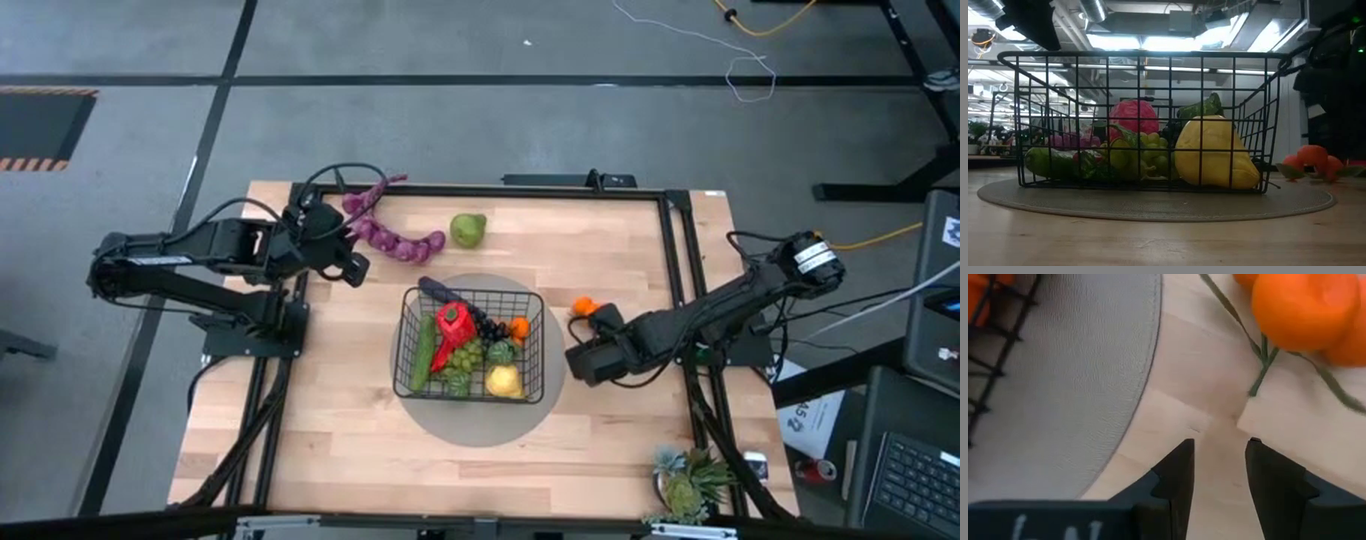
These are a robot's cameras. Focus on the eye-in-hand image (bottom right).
distance left right from fingers to the oranges located at <1325, 312>? Answer: Roughly 3.8 centimetres right.
Find how much the oranges located at <1325, 312> is above or below the end effector axis, per the wrist camera. Answer: Approximately 5.8 centimetres up.
